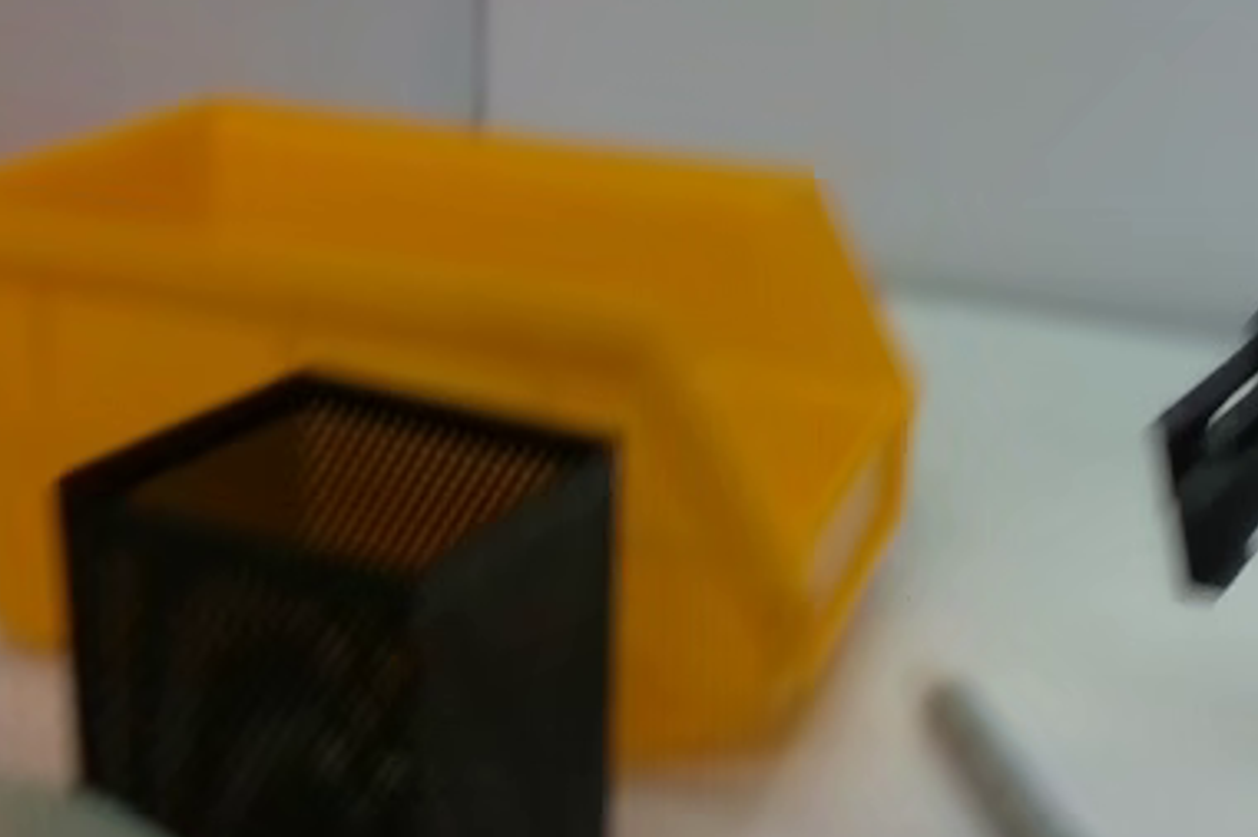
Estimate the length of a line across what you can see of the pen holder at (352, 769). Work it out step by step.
Actual span ~ 9.5 cm
Edges: (77, 745), (606, 753)
Span in the image = sqrt((606 - 77)**2 + (753 - 745)**2) = 529 px
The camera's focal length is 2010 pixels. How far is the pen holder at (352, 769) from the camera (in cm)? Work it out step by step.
Distance = focal length * actual span / span in the image = 2010 * 9.5 / 529 = 36.1 cm
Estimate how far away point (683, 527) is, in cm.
43.8
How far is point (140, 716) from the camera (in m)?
0.34
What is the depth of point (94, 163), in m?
0.52
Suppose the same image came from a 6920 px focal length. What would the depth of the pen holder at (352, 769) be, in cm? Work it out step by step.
Distance = focal length * actual span / span in the image = 6920 * 9.5 / 529 = 124.3 cm
